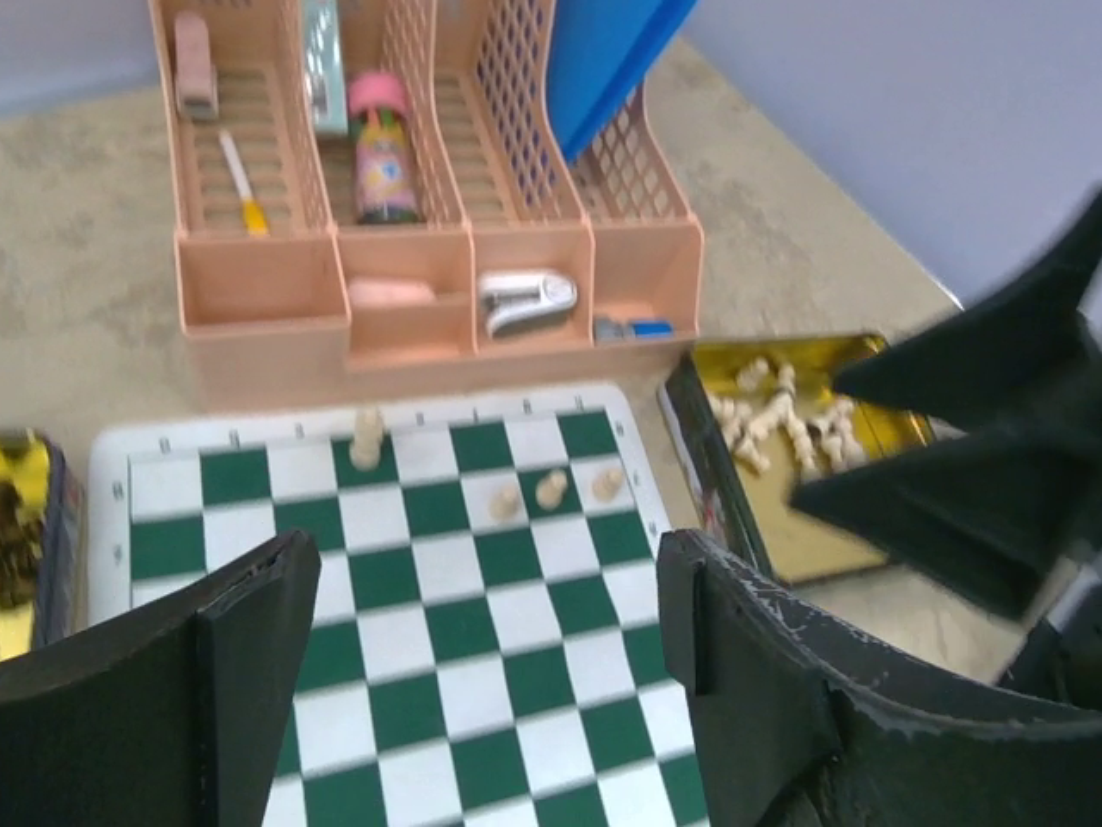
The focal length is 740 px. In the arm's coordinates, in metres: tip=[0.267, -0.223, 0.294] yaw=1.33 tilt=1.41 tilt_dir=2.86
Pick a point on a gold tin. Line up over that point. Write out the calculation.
Gold tin: pixel (801, 552)
Spot straight below the gripper: (391, 758)
Offset right in the picture: about 0.258 m
Offset up in the picture: about 0.136 m
Picture right, in the arm's axes = (cos(yaw), sin(yaw)) = (cos(1.33), sin(1.33)) = (0.238, 0.971)
Picture up, in the arm's axes = (-sin(yaw), cos(yaw)) = (-0.971, 0.238)
Move = offset right * picture right + offset up * picture up = 0.258 * (0.238, 0.971) + 0.136 * (-0.971, 0.238) = (-0.071, 0.283) m
Target = tip + move = (0.267, -0.223) + (-0.071, 0.283) = (0.196, 0.060) m
Distance to move = sqrt((-0.071)^2 + 0.283^2) = 0.292 m
Lined up to begin with (within 0.02 m)? 0.292 >= 0.02, so no
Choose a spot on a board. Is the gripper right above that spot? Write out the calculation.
Board: pixel (491, 705)
Spot straight below the gripper: (391, 758)
Offset right in the picture: about 0.051 m
Offset up in the picture: about 0.029 m
Picture right, in the arm's axes = (cos(yaw), sin(yaw)) = (cos(1.33), sin(1.33)) = (0.238, 0.971)
Picture up, in the arm's axes = (-sin(yaw), cos(yaw)) = (-0.971, 0.238)
Move = offset right * picture right + offset up * picture up = 0.051 * (0.238, 0.971) + 0.029 * (-0.971, 0.238) = (-0.016, 0.056) m
Target = tip + move = (0.267, -0.223) + (-0.016, 0.056) = (0.251, -0.167) m
Distance to move = sqrt((-0.016)^2 + 0.056^2) = 0.058 m
Lined up (within 0.02 m)? 0.058 >= 0.02, so no
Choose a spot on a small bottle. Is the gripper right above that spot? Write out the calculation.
Small bottle: pixel (386, 202)
Spot straight below the gripper: (391, 758)
Offset right in the picture: about -0.043 m
Offset up in the picture: about 0.332 m
Picture right, in the arm's axes = (cos(yaw), sin(yaw)) = (cos(1.33), sin(1.33)) = (0.238, 0.971)
Picture up, in the arm's axes = (-sin(yaw), cos(yaw)) = (-0.971, 0.238)
Move = offset right * picture right + offset up * picture up = -0.043 * (0.238, 0.971) + 0.332 * (-0.971, 0.238) = (-0.333, 0.037) m
Target = tip + move = (0.267, -0.223) + (-0.333, 0.037) = (-0.066, -0.186) m
Distance to move = sqrt((-0.333)^2 + 0.037^2) = 0.335 m
Lined up (within 0.02 m)? 0.335 >= 0.02, so no
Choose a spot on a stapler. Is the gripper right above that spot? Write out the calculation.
Stapler: pixel (527, 297)
Spot straight below the gripper: (391, 758)
Offset right in the picture: about 0.055 m
Offset up in the picture: about 0.271 m
Picture right, in the arm's axes = (cos(yaw), sin(yaw)) = (cos(1.33), sin(1.33)) = (0.238, 0.971)
Picture up, in the arm's axes = (-sin(yaw), cos(yaw)) = (-0.971, 0.238)
Move = offset right * picture right + offset up * picture up = 0.055 * (0.238, 0.971) + 0.271 * (-0.971, 0.238) = (-0.250, 0.118) m
Target = tip + move = (0.267, -0.223) + (-0.250, 0.118) = (0.017, -0.105) m
Distance to move = sqrt((-0.250)^2 + 0.118^2) = 0.276 m
Lined up (within 0.02 m)? 0.276 >= 0.02, so no
